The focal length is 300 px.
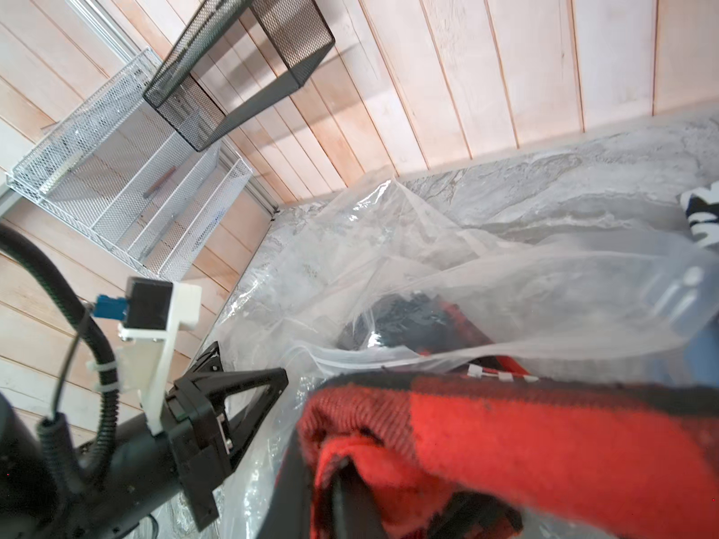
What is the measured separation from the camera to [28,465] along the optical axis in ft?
0.383

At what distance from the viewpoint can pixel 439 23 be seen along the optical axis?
1.362 feet

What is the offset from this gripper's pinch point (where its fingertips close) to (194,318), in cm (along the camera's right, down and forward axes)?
(-10.2, -1.8, 10.0)

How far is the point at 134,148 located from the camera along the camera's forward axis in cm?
57.4

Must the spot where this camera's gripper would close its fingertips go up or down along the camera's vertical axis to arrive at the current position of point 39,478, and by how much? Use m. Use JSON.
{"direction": "down", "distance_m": 0.042}

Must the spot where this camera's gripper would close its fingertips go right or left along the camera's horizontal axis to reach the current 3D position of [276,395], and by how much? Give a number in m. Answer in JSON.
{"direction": "left", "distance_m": 0.060}

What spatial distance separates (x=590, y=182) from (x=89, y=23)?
34.89 inches

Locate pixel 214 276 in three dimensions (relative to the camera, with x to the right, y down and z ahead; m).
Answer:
(-0.382, 0.017, 0.743)

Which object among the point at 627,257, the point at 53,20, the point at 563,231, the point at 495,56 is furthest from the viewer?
the point at 53,20

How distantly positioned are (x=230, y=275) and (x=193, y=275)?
9.7cm

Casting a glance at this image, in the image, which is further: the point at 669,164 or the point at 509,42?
the point at 509,42

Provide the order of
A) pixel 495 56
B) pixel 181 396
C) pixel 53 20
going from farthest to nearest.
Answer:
pixel 53 20
pixel 495 56
pixel 181 396

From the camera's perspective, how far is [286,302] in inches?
23.37

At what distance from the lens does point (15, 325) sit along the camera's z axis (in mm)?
466

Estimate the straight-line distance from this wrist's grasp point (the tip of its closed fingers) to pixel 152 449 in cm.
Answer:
15.0

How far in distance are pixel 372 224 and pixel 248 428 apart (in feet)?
1.386

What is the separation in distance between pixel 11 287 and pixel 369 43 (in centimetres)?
72.4

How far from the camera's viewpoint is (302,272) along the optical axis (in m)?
0.621

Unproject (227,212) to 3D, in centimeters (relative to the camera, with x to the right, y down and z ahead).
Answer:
(-35.6, -14.3, 76.3)

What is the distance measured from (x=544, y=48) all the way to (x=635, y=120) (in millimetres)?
142

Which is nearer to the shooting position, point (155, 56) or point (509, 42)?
point (509, 42)

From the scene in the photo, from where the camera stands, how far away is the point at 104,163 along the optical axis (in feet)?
1.748

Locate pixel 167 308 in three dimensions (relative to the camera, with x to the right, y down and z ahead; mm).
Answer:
(-128, 24, 185)

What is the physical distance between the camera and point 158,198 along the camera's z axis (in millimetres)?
608

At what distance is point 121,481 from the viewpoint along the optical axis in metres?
0.160

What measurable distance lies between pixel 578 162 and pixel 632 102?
9.2 cm

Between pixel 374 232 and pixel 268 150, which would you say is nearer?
pixel 374 232
